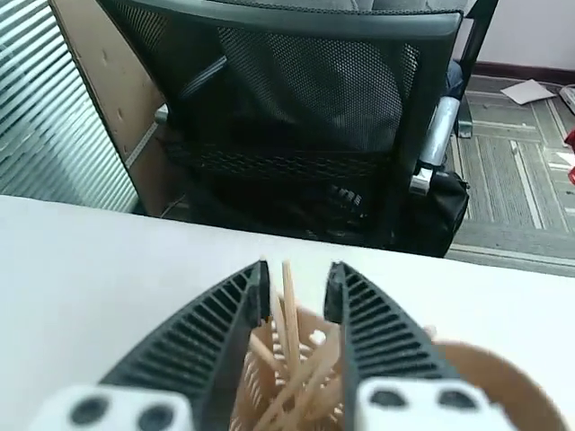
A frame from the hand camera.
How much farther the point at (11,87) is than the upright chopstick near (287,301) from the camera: 24.3 inches.
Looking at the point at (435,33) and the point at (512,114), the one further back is the point at (512,114).
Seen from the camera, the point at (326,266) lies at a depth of 16.1 inches.
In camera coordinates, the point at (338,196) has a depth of 29.7 inches.
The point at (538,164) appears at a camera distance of 62.1 inches.
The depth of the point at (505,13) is 69.9 inches.
